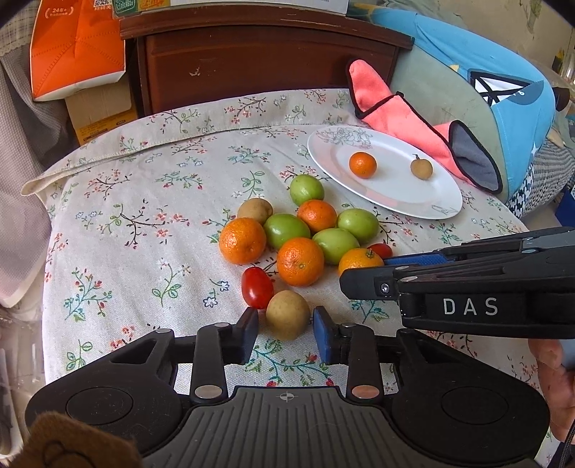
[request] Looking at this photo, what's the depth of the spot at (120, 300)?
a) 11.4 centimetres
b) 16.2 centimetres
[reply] b) 16.2 centimetres
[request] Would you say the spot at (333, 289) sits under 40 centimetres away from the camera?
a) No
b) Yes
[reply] b) Yes
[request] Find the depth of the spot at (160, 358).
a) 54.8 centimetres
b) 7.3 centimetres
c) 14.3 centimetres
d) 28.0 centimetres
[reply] b) 7.3 centimetres
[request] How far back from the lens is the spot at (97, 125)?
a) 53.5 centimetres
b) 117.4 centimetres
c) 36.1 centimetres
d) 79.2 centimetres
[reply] c) 36.1 centimetres
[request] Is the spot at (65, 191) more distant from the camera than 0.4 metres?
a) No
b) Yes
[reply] a) No
